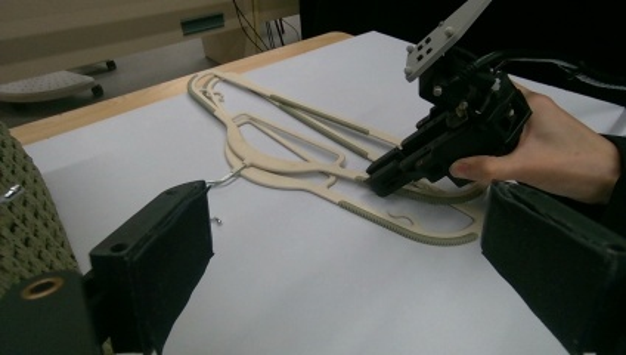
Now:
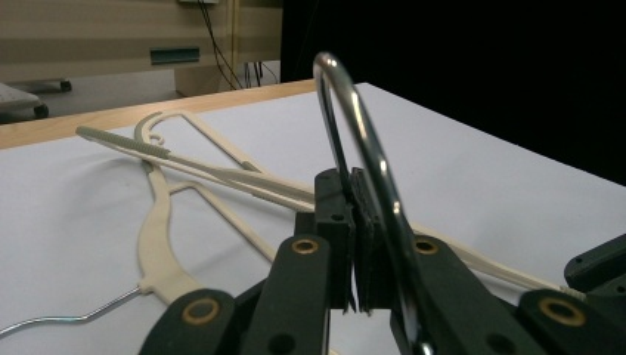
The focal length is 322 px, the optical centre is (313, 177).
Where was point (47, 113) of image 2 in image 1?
[102, 91]
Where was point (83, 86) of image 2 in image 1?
[126, 63]
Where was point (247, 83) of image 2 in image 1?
[270, 41]
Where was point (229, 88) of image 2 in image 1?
[255, 48]
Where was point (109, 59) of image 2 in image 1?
[148, 36]
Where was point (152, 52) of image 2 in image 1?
[183, 23]
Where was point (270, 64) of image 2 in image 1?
[290, 19]
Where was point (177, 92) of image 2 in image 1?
[208, 58]
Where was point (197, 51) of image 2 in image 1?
[221, 16]
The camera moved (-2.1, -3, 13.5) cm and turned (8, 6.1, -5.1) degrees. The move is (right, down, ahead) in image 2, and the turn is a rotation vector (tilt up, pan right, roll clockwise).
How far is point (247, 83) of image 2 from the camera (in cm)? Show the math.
Match in image 1: (270, 41)
Lens distortion: small
Corrected for the turn = (270, 41) rotated by (-8, -6.1, 5.1) degrees = (247, 85)
Shift in y = 85 − 83 = 2 px, too small to triangulate
Estimated depth ≈ 179.6 cm
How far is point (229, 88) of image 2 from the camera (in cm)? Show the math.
Match in image 1: (255, 48)
Lens distortion: small
Corrected for the turn = (255, 48) rotated by (-8, -6.1, 5.1) degrees = (232, 89)
Shift in x = 232 − 229 = 3 px, too small to triangulate
Estimated depth ≈ 160.1 cm
